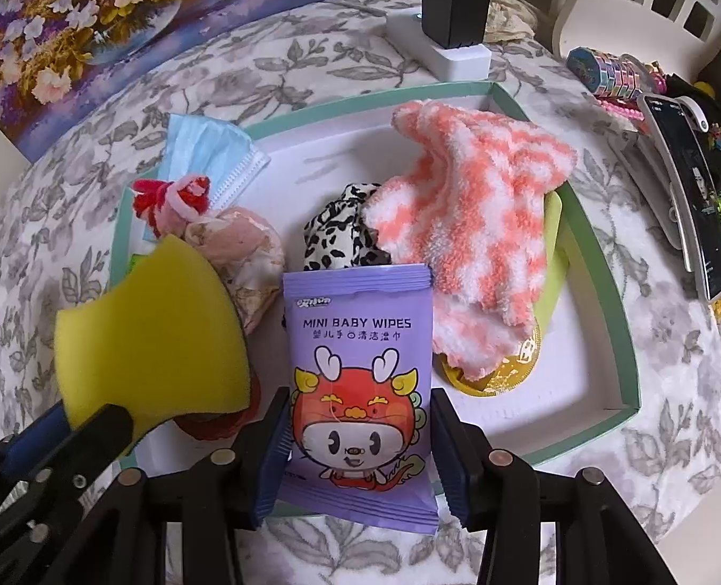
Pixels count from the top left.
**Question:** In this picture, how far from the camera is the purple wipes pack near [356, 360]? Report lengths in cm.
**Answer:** approximately 10.7 centimeters

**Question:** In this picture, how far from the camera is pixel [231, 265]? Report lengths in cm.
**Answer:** approximately 15.3 centimeters

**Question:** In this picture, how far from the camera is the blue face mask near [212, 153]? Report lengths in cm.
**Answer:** approximately 17.4 centimeters

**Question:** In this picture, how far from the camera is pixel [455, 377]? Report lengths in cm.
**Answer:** approximately 14.5 centimeters

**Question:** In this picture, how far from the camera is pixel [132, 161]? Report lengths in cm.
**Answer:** approximately 24.7 centimeters

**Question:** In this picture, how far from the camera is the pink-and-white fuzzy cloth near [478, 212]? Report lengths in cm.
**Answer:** approximately 11.2 centimeters

